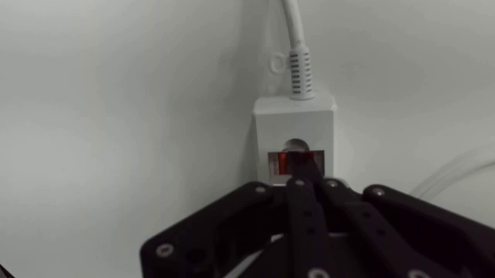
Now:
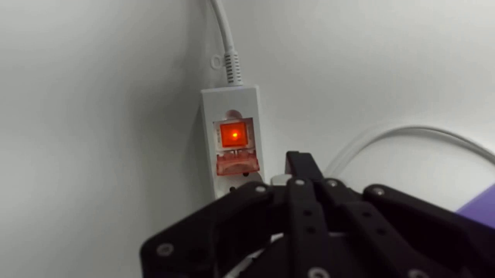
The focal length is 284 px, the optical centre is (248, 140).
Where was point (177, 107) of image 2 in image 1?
[228, 119]
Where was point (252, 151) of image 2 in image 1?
hidden
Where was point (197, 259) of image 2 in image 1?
on the gripper
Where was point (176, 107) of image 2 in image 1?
[227, 119]
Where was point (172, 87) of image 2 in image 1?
[221, 96]
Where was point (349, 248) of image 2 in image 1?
on the gripper
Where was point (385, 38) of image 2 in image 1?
out of view
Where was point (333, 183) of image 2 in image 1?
on the gripper
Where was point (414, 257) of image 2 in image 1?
on the gripper
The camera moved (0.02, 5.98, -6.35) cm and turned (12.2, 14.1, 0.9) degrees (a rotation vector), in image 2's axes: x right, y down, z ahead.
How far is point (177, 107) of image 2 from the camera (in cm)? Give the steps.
Same point in image 1: (228, 119)
Lens distortion: small
With the camera's turn undone = (228, 119) rotated by (-12.2, -14.1, -0.9) degrees = (154, 181)
Disparity in y = 181 − 107 = 74 px
Pixels from centre = 181 − 140 = 41 px
Depth = (focal length × move down − pixels from centre × move ahead) / disparity = (284 × 5.98 − 41 × (-6.35)) / 74 = (1698.32 − (-260.35)) / 74 = 1958.67 / 74 = 26.5 cm
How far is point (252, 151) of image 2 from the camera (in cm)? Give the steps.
Same point in image 1: hidden, so can't triangulate
Depth by eye ≈ 23.6 cm
